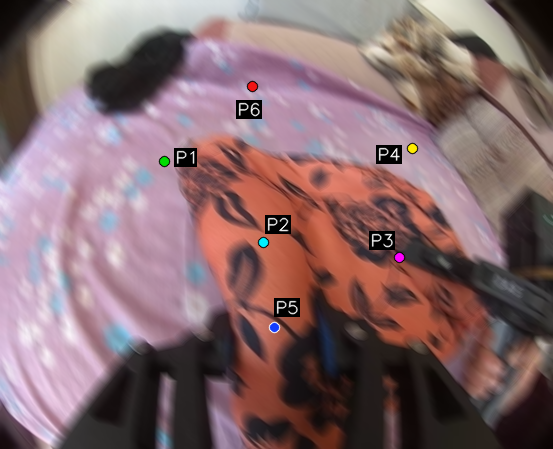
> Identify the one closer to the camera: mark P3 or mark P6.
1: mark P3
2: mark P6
1
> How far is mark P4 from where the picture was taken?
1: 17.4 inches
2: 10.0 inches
1
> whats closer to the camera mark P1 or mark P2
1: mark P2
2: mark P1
1
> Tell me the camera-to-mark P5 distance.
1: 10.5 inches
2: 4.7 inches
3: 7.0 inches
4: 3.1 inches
4
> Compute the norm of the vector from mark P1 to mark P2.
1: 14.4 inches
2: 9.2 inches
2
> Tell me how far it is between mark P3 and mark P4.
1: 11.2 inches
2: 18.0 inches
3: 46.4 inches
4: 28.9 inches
2
